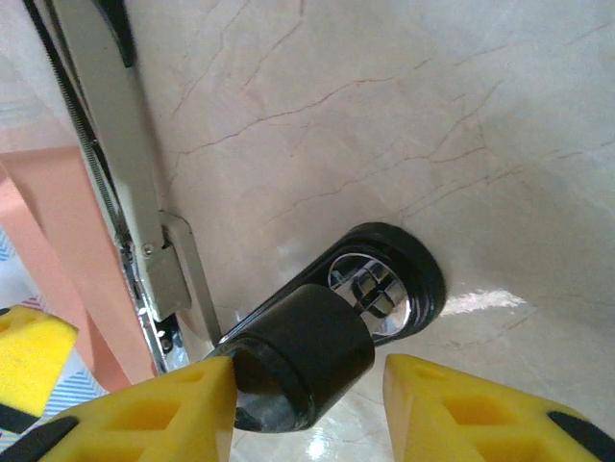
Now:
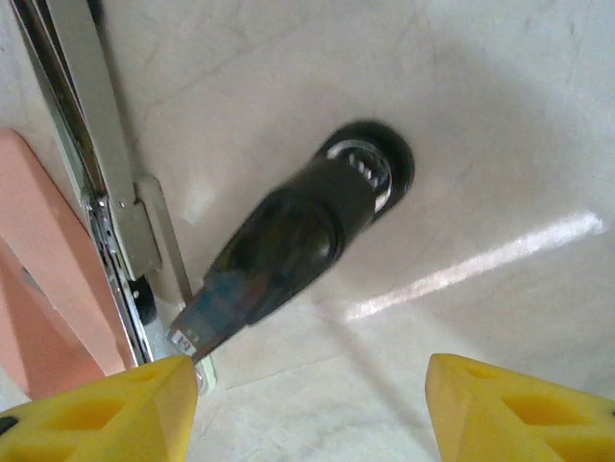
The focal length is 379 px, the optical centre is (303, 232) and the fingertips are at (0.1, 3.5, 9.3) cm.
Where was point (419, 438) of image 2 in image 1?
out of view
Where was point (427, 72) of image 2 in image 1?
[469, 189]
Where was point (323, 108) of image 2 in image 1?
[344, 199]
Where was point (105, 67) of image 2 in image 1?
[135, 112]
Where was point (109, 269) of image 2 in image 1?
[140, 302]
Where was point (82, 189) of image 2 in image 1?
[115, 230]
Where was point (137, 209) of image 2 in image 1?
[166, 252]
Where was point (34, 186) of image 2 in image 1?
[92, 206]
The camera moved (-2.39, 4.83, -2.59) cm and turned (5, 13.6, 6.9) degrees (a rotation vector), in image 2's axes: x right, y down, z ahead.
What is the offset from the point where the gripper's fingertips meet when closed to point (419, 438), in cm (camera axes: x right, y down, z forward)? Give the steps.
Same point in image 1: out of view, so can't triangulate
Depth by eye ≈ 19.8 cm
Right of the camera ≈ 6.2 cm
Down from the camera ≈ 10.9 cm
Offset = (right, down, depth) - fingertips = (6.2, 10.9, 19.8) - (0.1, 3.5, 9.3) = (6.1, 7.4, 10.5) cm
Is that point where the fingertips would close? no
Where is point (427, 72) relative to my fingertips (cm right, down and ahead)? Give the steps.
Same point in image 1: (469, 189)
Lens distortion: small
Without the rotation = (469, 189) rotated by (-5, -13.6, -6.9) degrees = (366, 211)
Disparity in y = 211 - 72 = 139 px
Pixels from centre = 211 - 232 = -21 px
Depth = (focal length * move down - pixels from centre * move ahead) / disparity = (379 * 4.83 - (-21) * (-2.59)) / 139 = (1830.57 - 54.39) / 139 = 1776.18 / 139 = 12.8 cm
Right of the camera = (x - centre x) * depth / focal length = (427 - 303) * 12.8 / 379 = 4.2 cm
Down from the camera = (y - centre y) * depth / focal length = (72 - 232) * 12.8 / 379 = -5.4 cm
Offset = (right, down, depth) - fingertips = (4.2, -5.4, 12.8) - (0.1, 3.5, 9.3) = (4.1, -8.9, 3.5) cm
Is that point where the fingertips would close? no
